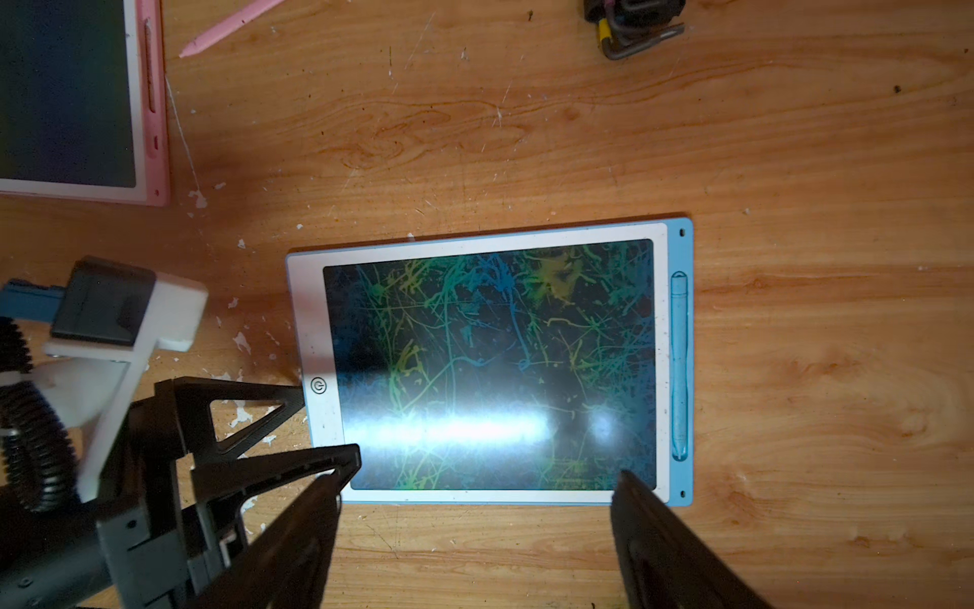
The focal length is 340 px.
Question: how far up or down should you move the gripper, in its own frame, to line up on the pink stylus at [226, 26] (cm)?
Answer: 14.2 cm up

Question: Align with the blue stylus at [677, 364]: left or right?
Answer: right

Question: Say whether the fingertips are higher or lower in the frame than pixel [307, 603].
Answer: higher

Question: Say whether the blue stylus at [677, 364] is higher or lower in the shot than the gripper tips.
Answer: higher

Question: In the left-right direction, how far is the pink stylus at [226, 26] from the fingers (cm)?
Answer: 18.1 cm to the left

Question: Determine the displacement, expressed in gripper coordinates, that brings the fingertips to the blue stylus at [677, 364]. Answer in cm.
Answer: 13.4 cm to the right; 5.3 cm down; 12.8 cm forward

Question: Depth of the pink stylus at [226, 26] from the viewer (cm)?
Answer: 24.1 cm

